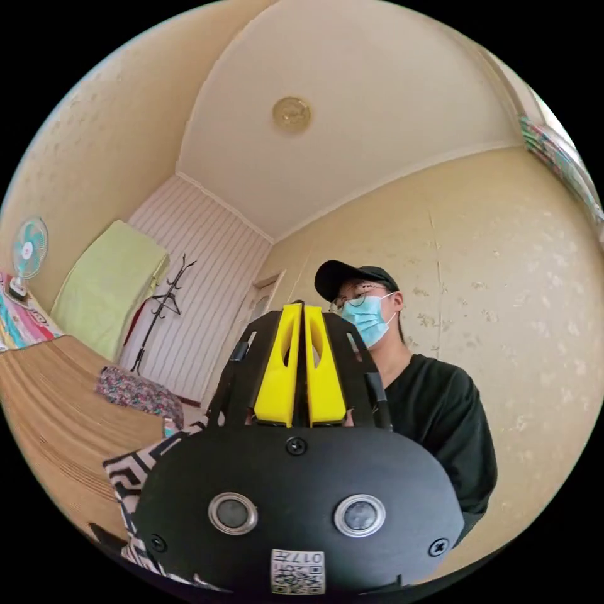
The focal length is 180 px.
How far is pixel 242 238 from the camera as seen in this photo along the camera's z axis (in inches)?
112.17

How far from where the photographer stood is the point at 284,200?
229.2cm

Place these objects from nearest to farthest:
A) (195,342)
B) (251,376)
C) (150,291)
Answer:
1. (251,376)
2. (150,291)
3. (195,342)

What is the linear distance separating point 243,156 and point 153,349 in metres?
2.841

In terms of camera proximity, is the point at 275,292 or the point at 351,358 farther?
the point at 275,292

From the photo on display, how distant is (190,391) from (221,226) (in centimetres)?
270.6

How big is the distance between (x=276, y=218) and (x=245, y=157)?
109.7 cm

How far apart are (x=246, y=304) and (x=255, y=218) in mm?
1498

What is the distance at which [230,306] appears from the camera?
8.919 feet

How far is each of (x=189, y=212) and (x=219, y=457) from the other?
3249 millimetres

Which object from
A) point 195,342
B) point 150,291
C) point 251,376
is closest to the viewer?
point 251,376

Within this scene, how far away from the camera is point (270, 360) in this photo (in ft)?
0.268

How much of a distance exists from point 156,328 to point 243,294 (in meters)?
1.470

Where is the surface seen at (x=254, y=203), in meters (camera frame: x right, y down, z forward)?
(-0.786, -1.658, 2.477)

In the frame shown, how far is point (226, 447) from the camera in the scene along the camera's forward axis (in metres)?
0.043

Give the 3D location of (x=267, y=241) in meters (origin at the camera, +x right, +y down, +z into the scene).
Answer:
(-0.687, -1.251, 3.189)

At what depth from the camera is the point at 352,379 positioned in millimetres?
74

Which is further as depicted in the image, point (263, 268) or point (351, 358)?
point (263, 268)

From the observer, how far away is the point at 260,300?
8.906 ft

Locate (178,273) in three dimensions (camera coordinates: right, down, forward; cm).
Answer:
(-167.4, -46.6, 201.3)

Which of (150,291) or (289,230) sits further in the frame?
(289,230)

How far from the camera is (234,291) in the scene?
2.761 meters

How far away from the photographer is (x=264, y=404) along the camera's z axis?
0.210 ft
